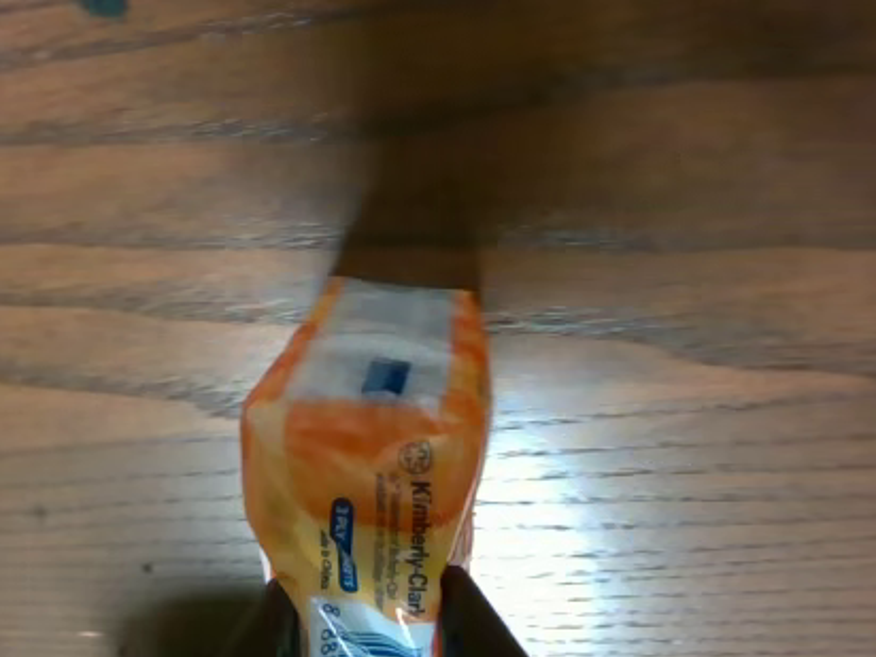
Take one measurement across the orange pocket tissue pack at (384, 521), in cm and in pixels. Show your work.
True size ≈ 2.7 cm
Endpoints: (249, 521), (468, 521)
Apparent size = 468 - 249 = 219 px
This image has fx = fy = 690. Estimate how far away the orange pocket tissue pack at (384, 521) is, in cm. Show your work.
Depth = focal length · true size / apparent size = 690 · 2.7 / 219 = 8.5 cm
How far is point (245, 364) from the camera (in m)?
0.131
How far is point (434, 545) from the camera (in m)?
0.081
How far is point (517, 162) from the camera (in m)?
0.109
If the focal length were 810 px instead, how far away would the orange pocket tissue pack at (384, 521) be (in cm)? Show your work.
Depth = focal length · true size / apparent size = 810 · 2.7 / 219 = 10.0 cm
